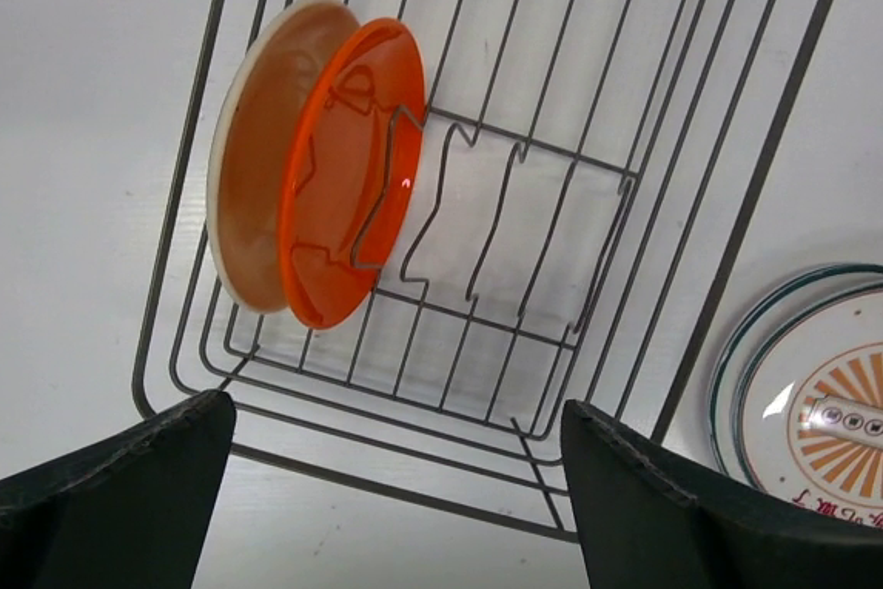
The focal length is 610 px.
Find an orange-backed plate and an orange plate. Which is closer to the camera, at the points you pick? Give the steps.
Orange-backed plate: at (279, 73), depth ≈ 24.6 cm
Orange plate: at (375, 74), depth ≈ 28.6 cm
Comparison: 24.6 < 28.6
Closer to the camera: orange-backed plate
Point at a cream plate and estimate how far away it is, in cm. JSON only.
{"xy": [823, 397], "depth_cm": 39.7}
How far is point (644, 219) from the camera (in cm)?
38.1
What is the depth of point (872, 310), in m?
0.381
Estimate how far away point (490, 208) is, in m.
0.374
